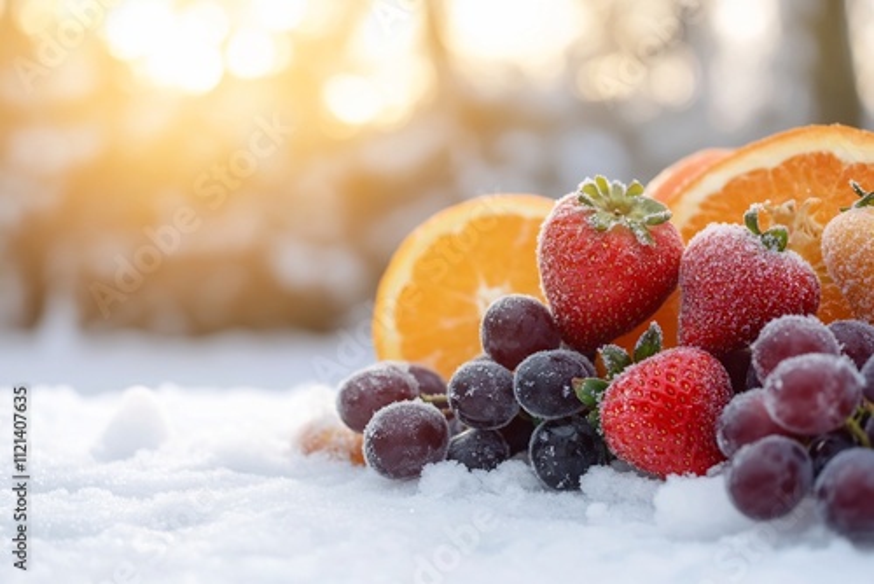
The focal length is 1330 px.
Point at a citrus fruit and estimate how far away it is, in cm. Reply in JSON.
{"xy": [457, 278], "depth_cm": 43.1}
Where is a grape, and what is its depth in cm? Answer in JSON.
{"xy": [813, 392], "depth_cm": 28.0}
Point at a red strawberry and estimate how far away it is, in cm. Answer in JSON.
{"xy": [607, 261], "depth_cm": 34.0}
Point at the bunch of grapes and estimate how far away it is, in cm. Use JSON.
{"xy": [481, 403], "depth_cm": 34.5}
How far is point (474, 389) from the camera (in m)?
0.35
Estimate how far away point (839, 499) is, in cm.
27.4
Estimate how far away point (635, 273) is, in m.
0.34
